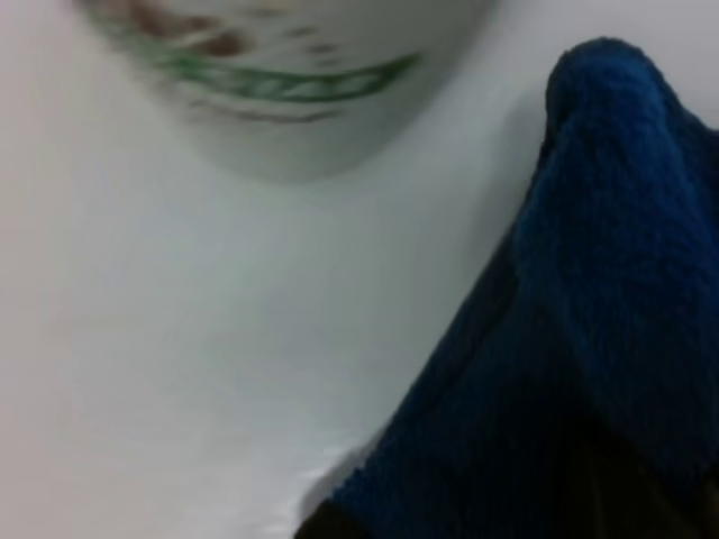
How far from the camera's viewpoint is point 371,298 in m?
0.14

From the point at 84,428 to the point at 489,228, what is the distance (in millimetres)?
93

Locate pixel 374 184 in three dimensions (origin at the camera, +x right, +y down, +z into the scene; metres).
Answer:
(0.005, -0.020, 0.149)

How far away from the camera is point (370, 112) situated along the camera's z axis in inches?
5.95

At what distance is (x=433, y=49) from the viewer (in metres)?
0.15

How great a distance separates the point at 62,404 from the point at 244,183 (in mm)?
58

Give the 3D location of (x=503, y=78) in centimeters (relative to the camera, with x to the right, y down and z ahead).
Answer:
(3.4, -4.5, 15.5)

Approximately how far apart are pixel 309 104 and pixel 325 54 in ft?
0.04

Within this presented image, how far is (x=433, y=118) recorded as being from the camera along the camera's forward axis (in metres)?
0.15

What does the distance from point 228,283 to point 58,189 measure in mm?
41

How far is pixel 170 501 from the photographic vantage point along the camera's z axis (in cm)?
13.5

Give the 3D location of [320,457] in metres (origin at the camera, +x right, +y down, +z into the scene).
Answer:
(-0.007, 0.037, 0.138)

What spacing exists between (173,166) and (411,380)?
68 millimetres

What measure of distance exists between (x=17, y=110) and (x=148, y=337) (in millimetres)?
57

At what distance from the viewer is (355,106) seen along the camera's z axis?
5.95 inches

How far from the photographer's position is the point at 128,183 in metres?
0.14

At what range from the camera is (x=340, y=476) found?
0.14 meters

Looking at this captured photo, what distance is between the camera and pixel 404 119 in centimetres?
15.1
